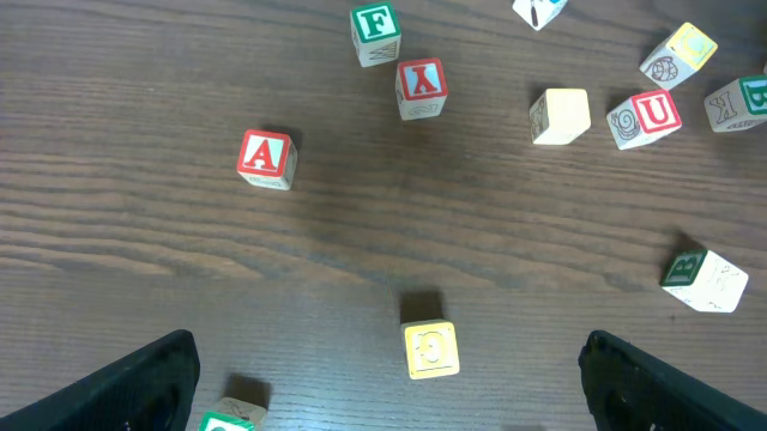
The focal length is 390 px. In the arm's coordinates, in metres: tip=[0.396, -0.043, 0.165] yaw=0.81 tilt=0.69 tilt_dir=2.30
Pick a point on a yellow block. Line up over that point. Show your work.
Yellow block: at (690, 43)
Where the gripper would land: (366, 324)
Gap right in the picture ≈ 0.233 m
Gap up in the picture ≈ 0.201 m
Picture right, in the arm's axes = (cos(yaw), sin(yaw)) = (cos(0.81), sin(0.81)) = (0.689, 0.724)
Picture up, in the arm's axes = (-sin(yaw), cos(yaw)) = (-0.724, 0.689)
Move = gap right × picture right + gap up × picture up = 0.233 × (0.689, 0.724) + 0.201 × (-0.724, 0.689) = (0.015, 0.307) m
New position = tip + move = (0.396, -0.043) + (0.015, 0.307) = (0.411, 0.264) m
Distance to move = √(0.015² + 0.307²) = 0.307 m
Already lined up (within 0.02 m)? 0.307 ≥ 0.02, so no
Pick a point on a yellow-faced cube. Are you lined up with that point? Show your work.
Yellow-faced cube: at (427, 335)
Where the gripper would land: (366, 324)
Gap right in the picture ≈ 0.035 m
Gap up in the picture ≈ -0.005 m
Picture right, in the arm's axes = (cos(yaw), sin(yaw)) = (cos(0.81), sin(0.81)) = (0.689, 0.724)
Picture up, in the arm's axes = (-sin(yaw), cos(yaw)) = (-0.724, 0.689)
Move = gap right × picture right + gap up × picture up = 0.035 × (0.689, 0.724) + (-0.005) × (-0.724, 0.689) = (0.028, 0.022) m
New position = tip + move = (0.396, -0.043) + (0.028, 0.022) = (0.424, -0.021) m
Distance to move = √(0.028² + 0.022²) = 0.036 m
Lined up (within 0.02 m)? 0.036 ≥ 0.02, so no
